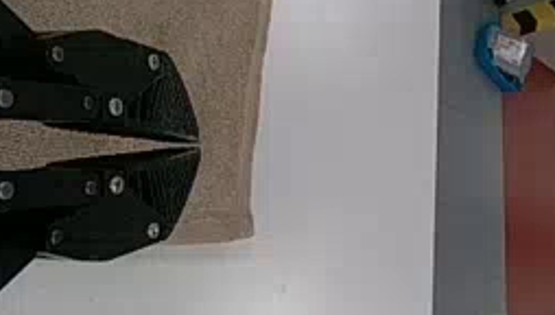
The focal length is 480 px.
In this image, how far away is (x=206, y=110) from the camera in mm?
297

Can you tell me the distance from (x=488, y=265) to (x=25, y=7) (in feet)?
6.352

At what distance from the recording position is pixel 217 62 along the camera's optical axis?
30.4 cm

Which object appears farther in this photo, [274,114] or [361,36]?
[361,36]

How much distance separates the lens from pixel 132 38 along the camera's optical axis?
0.277 metres

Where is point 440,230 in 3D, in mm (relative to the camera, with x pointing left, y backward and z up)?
(-600, -1685, -271)

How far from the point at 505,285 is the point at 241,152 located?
1.958 m

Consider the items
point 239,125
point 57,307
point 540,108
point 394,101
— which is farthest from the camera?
point 540,108

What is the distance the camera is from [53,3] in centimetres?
25.9

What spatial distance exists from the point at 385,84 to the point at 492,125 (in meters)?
1.814

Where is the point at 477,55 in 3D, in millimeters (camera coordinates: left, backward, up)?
(-880, -1968, 449)

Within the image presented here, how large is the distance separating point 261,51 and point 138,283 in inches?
6.34

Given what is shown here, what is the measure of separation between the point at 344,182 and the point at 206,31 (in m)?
0.148

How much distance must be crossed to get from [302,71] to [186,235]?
147 millimetres

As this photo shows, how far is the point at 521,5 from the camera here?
6.735ft

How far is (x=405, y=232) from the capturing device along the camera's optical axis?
15.49 inches

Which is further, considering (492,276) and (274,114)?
(492,276)

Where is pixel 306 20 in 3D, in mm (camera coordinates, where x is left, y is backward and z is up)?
(-23, -362, 105)

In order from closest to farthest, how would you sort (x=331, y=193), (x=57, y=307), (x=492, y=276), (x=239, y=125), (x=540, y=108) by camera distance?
(x=57, y=307), (x=239, y=125), (x=331, y=193), (x=492, y=276), (x=540, y=108)

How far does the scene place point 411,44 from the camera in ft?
1.416

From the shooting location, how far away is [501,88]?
2.058 meters

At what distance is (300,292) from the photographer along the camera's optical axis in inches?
12.89

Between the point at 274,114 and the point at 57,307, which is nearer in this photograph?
the point at 57,307
